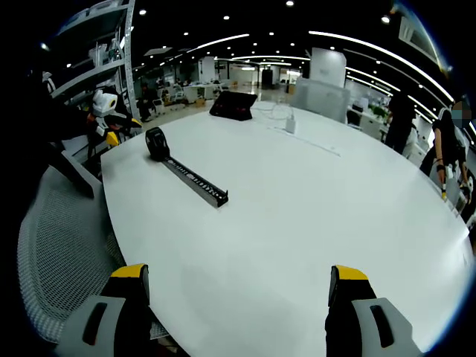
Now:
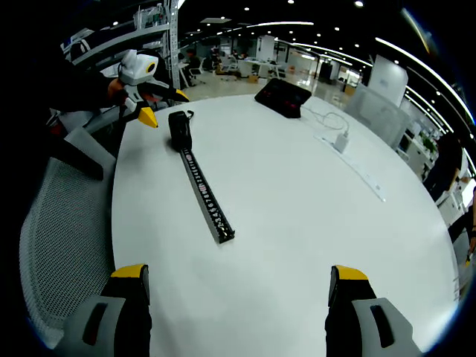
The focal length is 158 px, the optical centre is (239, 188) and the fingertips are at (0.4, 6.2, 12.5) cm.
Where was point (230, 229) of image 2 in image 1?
[223, 193]
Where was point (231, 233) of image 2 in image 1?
[225, 196]
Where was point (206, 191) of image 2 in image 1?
[194, 177]
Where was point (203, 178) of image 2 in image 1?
[188, 170]
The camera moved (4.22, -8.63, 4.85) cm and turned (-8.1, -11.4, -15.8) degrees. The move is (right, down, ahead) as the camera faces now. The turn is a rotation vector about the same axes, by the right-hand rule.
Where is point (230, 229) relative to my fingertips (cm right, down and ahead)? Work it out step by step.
In image 1: (223, 193)
Lens distortion: small
Corrected for the turn = (223, 193) rotated by (8.1, 11.4, 15.8) degrees = (257, 171)
Shift in y = 171 - 229 = -58 px
Pixels from centre = 171 - 188 = -17 px
Depth = (focal length * move down - pixels from centre * move ahead) / shift = (158 * (-8.63) - (-17) * 4.85) / (-58) = (-1363.54 - (-82.45)) / (-58) = -1281.09 / (-58) = 22.1 cm
Right of the camera = (x - centre x) * depth / focal length = (230 - 239) * 22.1 / 158 = -1.3 cm
Down from the camera = (y - centre y) * depth / focal length = (229 - 188) * 22.1 / 158 = 5.7 cm
From the fingertips = (right, down, depth) - fingertips = (-1.3, 5.7, 22.1) - (0.4, 6.2, 12.5) = (-1.7, -0.5, 9.6) cm
Is that point where the fingertips would close? no
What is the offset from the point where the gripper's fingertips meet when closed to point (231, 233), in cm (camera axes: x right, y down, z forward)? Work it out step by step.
In image 1: (225, 196)
Lens distortion: small
Corrected for the turn = (225, 196) rotated by (8.1, 11.4, 15.8) degrees = (258, 174)
Shift in y = 174 - 233 = -59 px
Pixels from centre = 174 - 188 = -14 px
Depth = (focal length * move down - pixels from centre * move ahead) / shift = (158 * (-8.63) - (-14) * 4.85) / (-59) = (-1363.54 - (-67.9)) / (-59) = -1295.64 / (-59) = 22.0 cm
Right of the camera ~ -1.2 cm
Down from the camera ~ 6.4 cm
From the fingertips = (right, down, depth) - fingertips = (-1.2, 6.4, 22.0) - (0.4, 6.2, 12.5) = (-1.6, 0.2, 9.5) cm
Is that point where the fingertips would close? no
